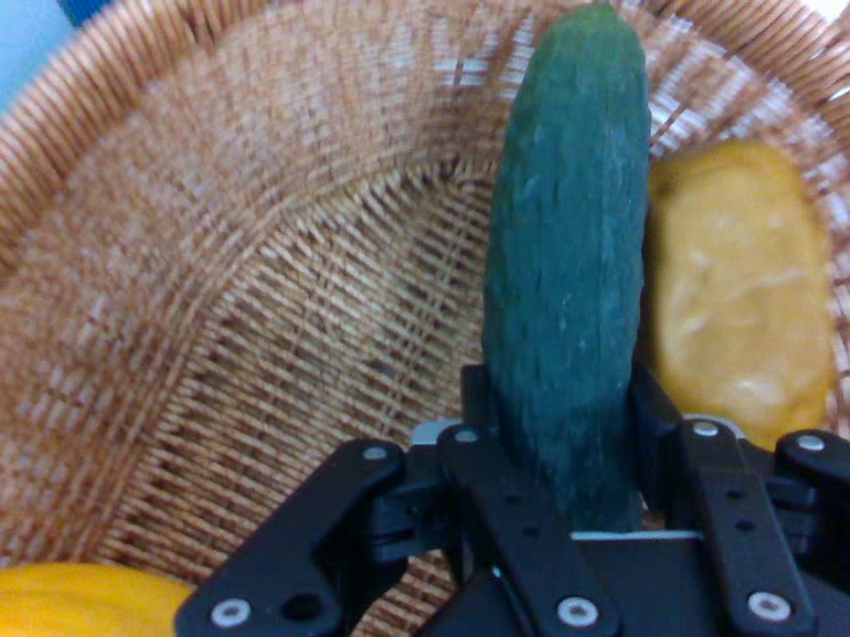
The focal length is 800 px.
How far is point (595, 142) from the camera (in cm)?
16.5
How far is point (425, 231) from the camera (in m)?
0.259
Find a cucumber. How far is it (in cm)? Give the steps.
Location: (565, 268)
Opposite edges: (486, 263), (641, 268)
Size in pixels = √((641 − 486)² + (268 − 263)²) = 155 px
Actual size ≈ 3.3 cm
Distance = focal length × actual size / size in pixels = 800 × 3.3 / 155 = 17.0 cm
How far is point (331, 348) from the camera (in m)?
0.249
